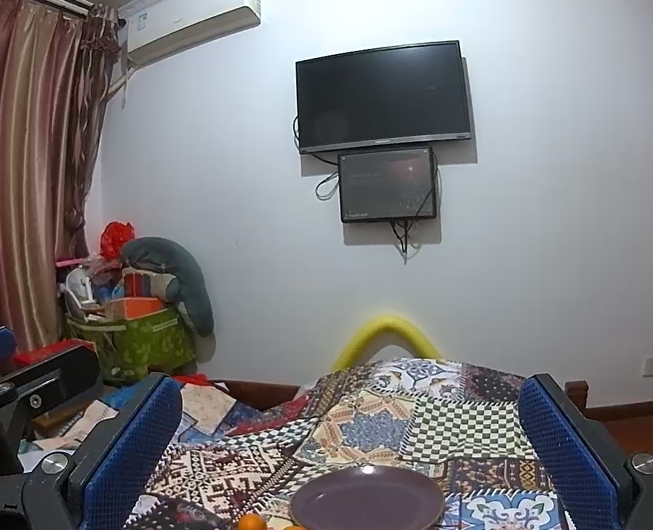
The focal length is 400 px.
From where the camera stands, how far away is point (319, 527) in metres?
0.39

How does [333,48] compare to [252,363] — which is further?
[252,363]

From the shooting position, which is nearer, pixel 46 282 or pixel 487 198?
pixel 487 198

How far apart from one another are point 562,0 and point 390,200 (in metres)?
1.28

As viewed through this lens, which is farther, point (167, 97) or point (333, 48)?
point (167, 97)

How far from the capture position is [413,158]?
4.997 ft

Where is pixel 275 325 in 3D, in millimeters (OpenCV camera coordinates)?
(-243, 284, 1866)

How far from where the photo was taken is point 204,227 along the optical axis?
193.3 cm

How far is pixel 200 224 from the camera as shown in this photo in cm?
193.8

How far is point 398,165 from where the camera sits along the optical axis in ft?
5.07

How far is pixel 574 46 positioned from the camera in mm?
1297

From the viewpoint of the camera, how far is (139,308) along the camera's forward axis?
1679mm

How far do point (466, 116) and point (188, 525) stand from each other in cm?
156.9

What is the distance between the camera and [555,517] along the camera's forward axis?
1.186 feet

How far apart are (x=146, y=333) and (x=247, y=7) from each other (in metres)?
1.61

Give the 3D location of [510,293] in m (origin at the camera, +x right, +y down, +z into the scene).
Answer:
(0.759, 0.118, 1.526)

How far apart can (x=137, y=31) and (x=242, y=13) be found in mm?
715
